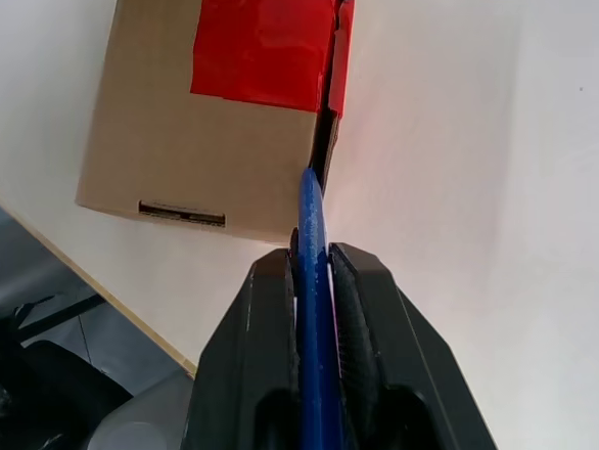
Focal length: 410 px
The distance between the camera and pixel (x=316, y=276) comes out to 8.6 centimeters.
The distance between the camera and pixel (x=198, y=96) comes out to 12.7 centimeters.
The distance between the camera and pixel (x=135, y=217) comes out to 12.8 centimeters.
The distance between the camera and pixel (x=319, y=429) comes out to 6.3 centimeters.
